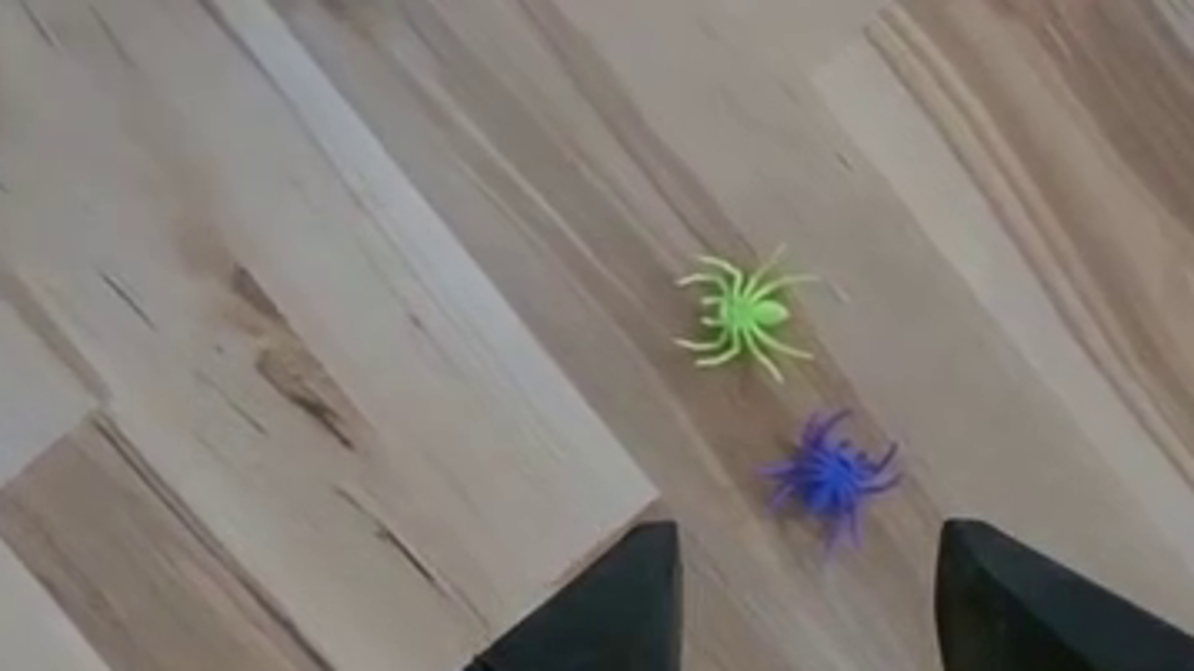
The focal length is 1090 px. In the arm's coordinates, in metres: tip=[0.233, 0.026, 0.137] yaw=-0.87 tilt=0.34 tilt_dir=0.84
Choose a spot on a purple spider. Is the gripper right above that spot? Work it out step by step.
Purple spider: pixel (832, 475)
Spot straight below the gripper: (798, 444)
Gap right in the picture ≈ 0.008 m
Gap up in the picture ≈ -0.007 m
Picture right, in the arm's axes = (cos(yaw), sin(yaw)) = (cos(-0.87), sin(-0.87)) = (0.645, -0.764)
Picture up, in the arm's axes = (-sin(yaw), cos(yaw)) = (0.764, 0.645)
Move = gap right * picture right + gap up * picture up = 0.008 * (0.645, -0.764) + (-0.007) * (0.764, 0.645) = (0.000, -0.011) m
New position = tip + move = (0.233, 0.026) + (0.000, -0.011) = (0.233, 0.015) m
Distance to move = sqrt(0.000^2 + (-0.011)^2) = 0.011 m
Lined up (within 0.02 m)? 0.011 < 0.02, so yes
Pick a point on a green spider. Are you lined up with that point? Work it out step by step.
Green spider: pixel (745, 312)
Spot straight below the gripper: (798, 444)
Gap right in the picture ≈ -0.013 m
Gap up in the picture ≈ 0.032 m
Picture right, in the arm's axes = (cos(yaw), sin(yaw)) = (cos(-0.87), sin(-0.87)) = (0.645, -0.764)
Picture up, in the arm's axes = (-sin(yaw), cos(yaw)) = (0.764, 0.645)
Move = gap right * picture right + gap up * picture up = -0.013 * (0.645, -0.764) + 0.032 * (0.764, 0.645) = (0.016, 0.031) m
New position = tip + move = (0.233, 0.026) + (0.016, 0.031) = (0.249, 0.057) m
Distance to move = sqrt(0.016^2 + 0.031^2) = 0.035 m
Lined up (within 0.02 m)? 0.035 >= 0.02, so no
